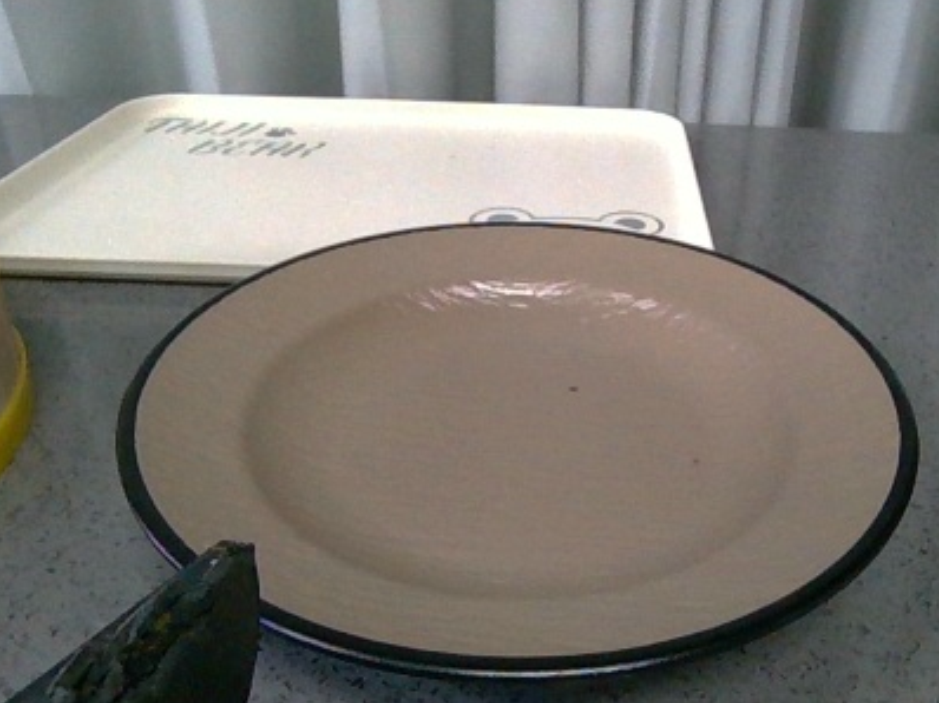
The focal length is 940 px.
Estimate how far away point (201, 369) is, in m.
0.281
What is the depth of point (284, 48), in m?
0.696
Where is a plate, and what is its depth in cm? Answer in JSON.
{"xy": [503, 449], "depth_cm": 30.0}
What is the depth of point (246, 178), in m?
0.563
